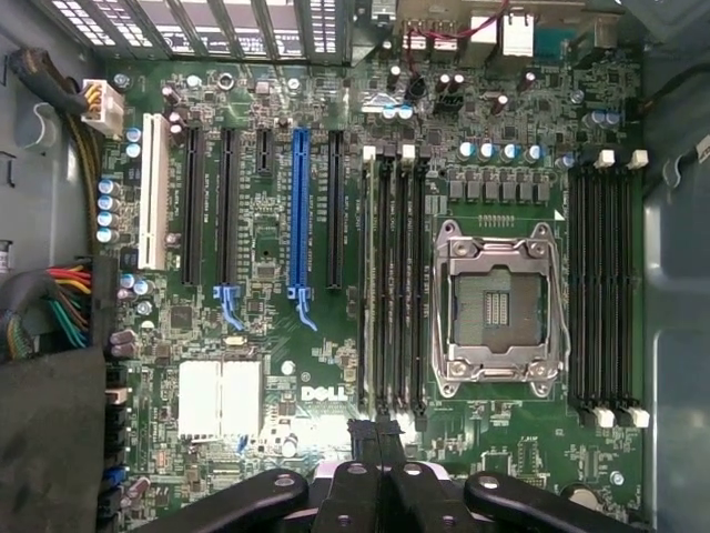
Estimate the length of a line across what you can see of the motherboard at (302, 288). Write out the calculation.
Real size ~ 30.5 cm
Opposite edges: (119, 292), (641, 283)
Size in the image = sqrt((641 - 119)**2 + (292 - 283)**2) = 522 px
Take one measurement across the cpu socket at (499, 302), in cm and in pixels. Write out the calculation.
Real size ~ 8.4 cm
Opposite edges: (499, 238), (499, 382)
Size in the image = 382 - 238 = 144 px
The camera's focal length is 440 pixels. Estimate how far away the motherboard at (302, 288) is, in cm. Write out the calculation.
Depth = focal length * real size / size in the image = 440 * 30.5 / 522 = 25.7 cm
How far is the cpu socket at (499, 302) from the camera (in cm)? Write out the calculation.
Depth = focal length * real size / size in the image = 440 * 8.4 / 144 = 25.7 cm
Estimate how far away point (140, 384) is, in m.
0.25
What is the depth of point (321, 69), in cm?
26.0
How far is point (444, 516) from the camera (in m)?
0.08
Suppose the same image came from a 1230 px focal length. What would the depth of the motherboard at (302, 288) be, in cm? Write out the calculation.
Depth = focal length * real size / size in the image = 1230 * 30.5 / 522 = 71.9 cm
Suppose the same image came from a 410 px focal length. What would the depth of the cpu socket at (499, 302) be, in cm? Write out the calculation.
Depth = focal length * real size / size in the image = 410 * 8.4 / 144 = 23.9 cm
